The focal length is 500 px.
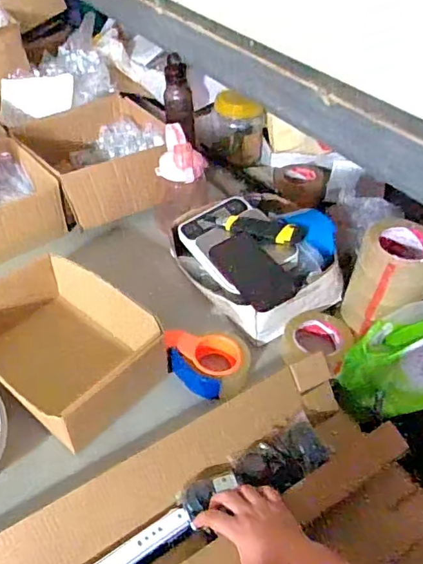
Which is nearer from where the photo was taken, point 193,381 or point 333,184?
point 193,381

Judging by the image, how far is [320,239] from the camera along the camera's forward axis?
0.900 metres

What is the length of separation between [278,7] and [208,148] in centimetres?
48.4

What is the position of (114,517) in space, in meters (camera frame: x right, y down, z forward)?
(-0.129, 0.314, 0.633)

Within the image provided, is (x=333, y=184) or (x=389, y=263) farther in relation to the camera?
(x=333, y=184)

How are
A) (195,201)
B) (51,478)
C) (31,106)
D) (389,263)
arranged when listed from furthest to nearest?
(31,106) > (195,201) > (389,263) > (51,478)

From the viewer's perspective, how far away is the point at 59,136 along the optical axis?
1308 millimetres

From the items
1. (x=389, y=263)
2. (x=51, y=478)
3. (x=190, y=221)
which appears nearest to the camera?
(x=51, y=478)

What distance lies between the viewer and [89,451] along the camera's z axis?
2.320 feet

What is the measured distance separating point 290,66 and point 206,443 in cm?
65.0

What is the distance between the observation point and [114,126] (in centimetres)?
130.0

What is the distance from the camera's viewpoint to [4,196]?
1114 mm

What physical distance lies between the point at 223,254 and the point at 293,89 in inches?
12.22

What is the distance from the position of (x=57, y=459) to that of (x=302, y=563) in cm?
35.8

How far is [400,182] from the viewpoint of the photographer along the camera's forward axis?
81.3cm

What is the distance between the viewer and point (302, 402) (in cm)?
78.7

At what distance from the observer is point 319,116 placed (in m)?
0.891

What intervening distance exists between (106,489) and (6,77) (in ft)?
3.845

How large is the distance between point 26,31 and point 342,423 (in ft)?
4.578

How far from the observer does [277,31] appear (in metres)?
0.921

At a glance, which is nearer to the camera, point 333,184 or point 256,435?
point 256,435

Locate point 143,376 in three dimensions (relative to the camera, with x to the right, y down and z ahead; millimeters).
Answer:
(-109, 151, 773)

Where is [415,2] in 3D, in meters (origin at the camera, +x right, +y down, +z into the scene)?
(0.266, -0.365, 0.734)
